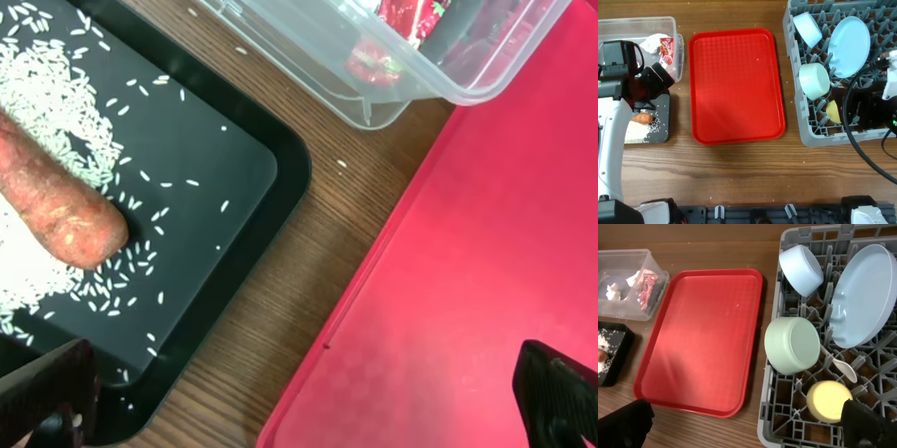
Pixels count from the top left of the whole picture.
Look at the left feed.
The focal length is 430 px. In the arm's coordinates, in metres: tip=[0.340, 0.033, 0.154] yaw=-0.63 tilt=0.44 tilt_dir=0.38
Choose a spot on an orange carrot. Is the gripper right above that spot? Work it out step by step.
Orange carrot: pixel (17, 170)
Going straight down, the gripper lands at: (242, 249)
Gap right in the image ≈ -0.103 m
Gap up in the image ≈ 0.043 m
Image right, in the arm's axes = (cos(yaw), sin(yaw)) = (cos(-0.63), sin(-0.63)) = (0.808, -0.589)
Image up, in the arm's axes = (-sin(yaw), cos(yaw)) = (0.589, 0.808)
Move = gap right × image right + gap up × image up = -0.103 × (0.808, -0.589) + 0.043 × (0.589, 0.808) = (-0.058, 0.095) m
Target = tip + move = (0.340, 0.033) + (-0.058, 0.095) = (0.282, 0.128) m
Length of the move = √((-0.058)² + 0.095²) = 0.111 m
Lined up (within 0.02 m)? 0.111 ≥ 0.02, so no
